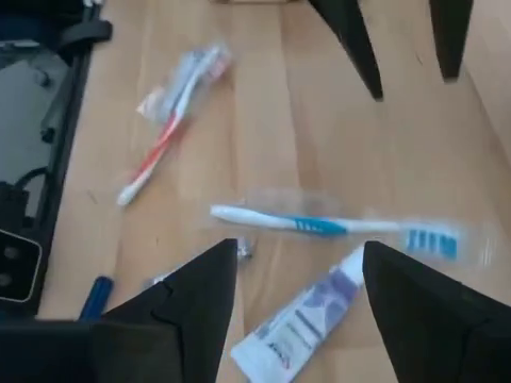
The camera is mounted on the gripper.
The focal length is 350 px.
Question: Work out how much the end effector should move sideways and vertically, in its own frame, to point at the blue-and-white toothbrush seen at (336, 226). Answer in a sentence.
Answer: To line the gripper up with the blue-and-white toothbrush seen at (336, 226) in its own frame, it should move 0.03 metres to the right and 0.04 metres down.

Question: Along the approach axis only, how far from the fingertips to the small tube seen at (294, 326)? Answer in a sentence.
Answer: Measured along the approach axis, the fingertips are short of the small tube seen at (294, 326) by 0.06 metres.

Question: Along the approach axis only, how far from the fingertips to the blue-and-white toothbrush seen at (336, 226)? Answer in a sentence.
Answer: Measured along the approach axis, the fingertips are short of the blue-and-white toothbrush seen at (336, 226) by 0.10 metres.

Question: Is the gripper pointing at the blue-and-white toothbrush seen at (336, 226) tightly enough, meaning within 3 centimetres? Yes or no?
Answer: No

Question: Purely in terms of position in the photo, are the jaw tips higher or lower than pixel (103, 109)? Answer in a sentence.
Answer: The jaw tips are lower in the photo.

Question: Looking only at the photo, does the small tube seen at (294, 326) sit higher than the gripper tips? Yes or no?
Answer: No.

